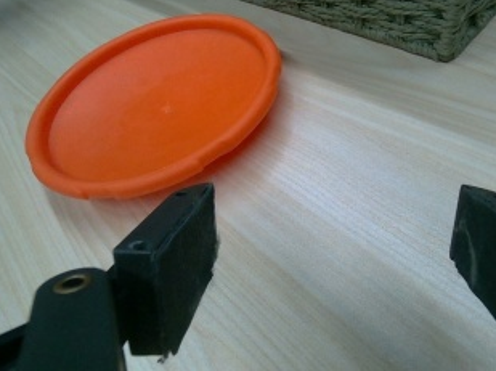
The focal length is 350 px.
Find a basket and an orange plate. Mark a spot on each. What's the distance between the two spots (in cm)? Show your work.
Basket: at (426, 20), depth ≈ 18.0 cm
Orange plate: at (164, 98), depth ≈ 22.1 cm
Offset across the image ≈ 15.4 cm
Depth offset = 22.1 − 18.0 = 4.1 cm
Total distance = √(offset across the image² + depth offset²) = √(15.4² + 4.1²) = 15.9 cm
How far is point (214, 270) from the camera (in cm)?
14.9
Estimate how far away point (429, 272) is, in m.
0.130
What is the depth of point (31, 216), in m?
0.193
